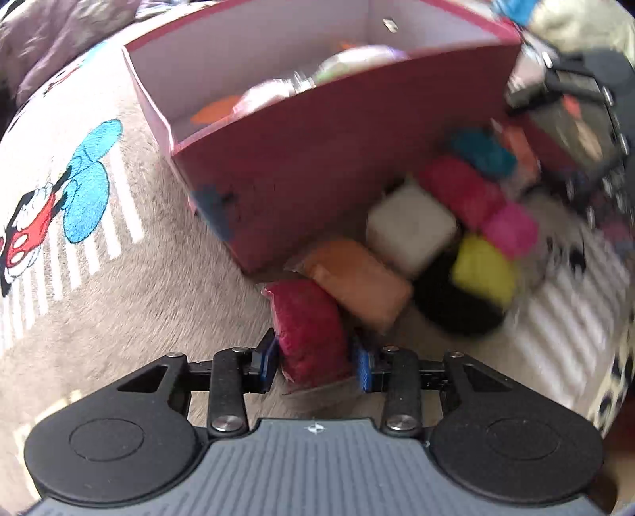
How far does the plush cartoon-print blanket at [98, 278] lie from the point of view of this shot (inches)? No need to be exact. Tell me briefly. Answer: Estimated at 7 inches.
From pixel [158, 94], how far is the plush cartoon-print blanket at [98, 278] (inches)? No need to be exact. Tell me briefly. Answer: 7 inches or so.
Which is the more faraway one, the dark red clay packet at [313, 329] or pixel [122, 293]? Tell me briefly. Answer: Pixel [122, 293] is further away.
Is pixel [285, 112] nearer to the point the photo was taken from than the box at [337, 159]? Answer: Yep.
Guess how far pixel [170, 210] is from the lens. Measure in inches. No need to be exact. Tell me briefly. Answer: 8 inches from the camera.
